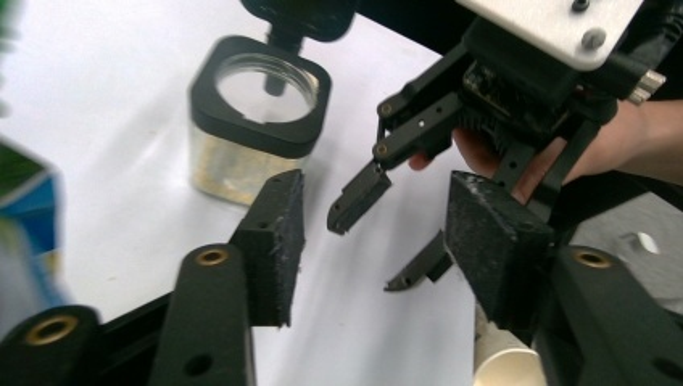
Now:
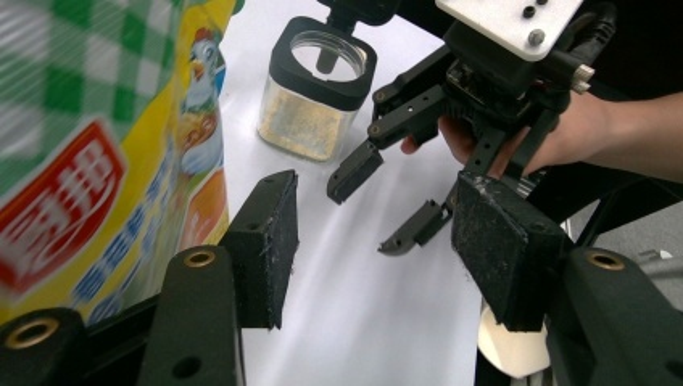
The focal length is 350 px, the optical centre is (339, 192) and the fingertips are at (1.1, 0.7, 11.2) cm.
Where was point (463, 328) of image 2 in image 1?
out of view
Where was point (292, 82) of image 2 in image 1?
[220, 129]
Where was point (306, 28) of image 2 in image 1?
[238, 50]
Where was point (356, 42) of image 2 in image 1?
[305, 65]
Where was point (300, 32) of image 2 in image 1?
[230, 58]
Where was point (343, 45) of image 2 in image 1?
[289, 69]
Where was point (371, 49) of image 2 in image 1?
[323, 72]
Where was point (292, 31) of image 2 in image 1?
[218, 57]
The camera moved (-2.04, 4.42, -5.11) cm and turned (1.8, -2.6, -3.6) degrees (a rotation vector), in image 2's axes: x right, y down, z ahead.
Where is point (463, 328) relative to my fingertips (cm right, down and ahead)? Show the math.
Match in image 1: out of view, so can't triangulate
Depth by eye ≈ 26.4 cm
Right of the camera = (x - centre x) × depth / focal length = (463 - 339) × 26.4 / 350 = 9.4 cm
Down from the camera = (y - centre y) × depth / focal length = (328 - 192) × 26.4 / 350 = 10.3 cm
From the fingertips = (right, down, depth) - fingertips = (9.4, 10.3, 26.4) - (1.1, 0.7, 11.2) = (8.3, 9.6, 15.2) cm
Between the fingers? no
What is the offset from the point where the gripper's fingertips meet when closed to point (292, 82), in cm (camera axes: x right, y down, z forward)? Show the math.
Match in image 1: (220, 129)
Lens distortion: small
Without the rotation = (220, 129) rotated by (-1.8, 2.6, 3.6) degrees = (242, 134)
Disparity in y = 134 - 82 = 52 px
Pixels from centre = 134 - 192 = -58 px
Depth = (focal length × move down - pixels from centre × move ahead) / disparity = (350 × 4.42 - (-58) × (-5.11)) / 52 = (1547 - 296.38) / 52 = 1250.62 / 52 = 24.1 cm
Right of the camera = (x - centre x) × depth / focal length = (292 - 339) × 24.1 / 350 = -3.2 cm
Down from the camera = (y - centre y) × depth / focal length = (82 - 192) × 24.1 / 350 = -7.6 cm
From the fingertips = (right, down, depth) - fingertips = (-3.2, -7.6, 24.1) - (1.1, 0.7, 11.2) = (-4.3, -8.3, 12.9) cm
Between the fingers? no
